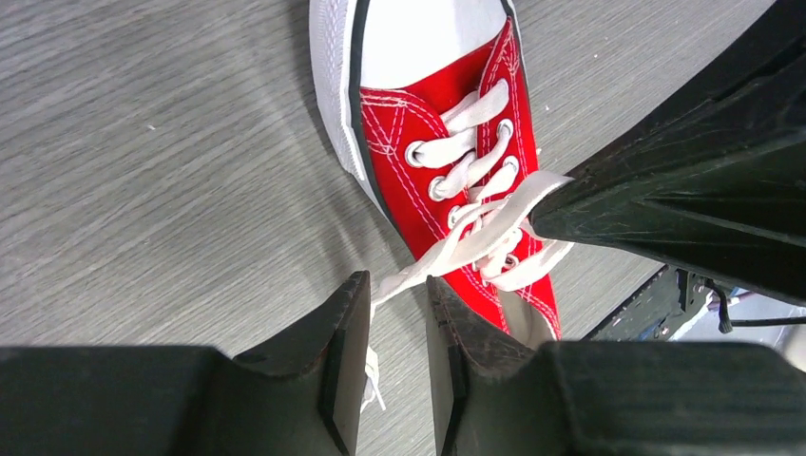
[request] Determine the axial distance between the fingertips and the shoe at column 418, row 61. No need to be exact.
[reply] Around 5 centimeters forward.
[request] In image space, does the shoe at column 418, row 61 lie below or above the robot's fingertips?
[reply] The shoe at column 418, row 61 appears above the robot's fingertips in the photo.
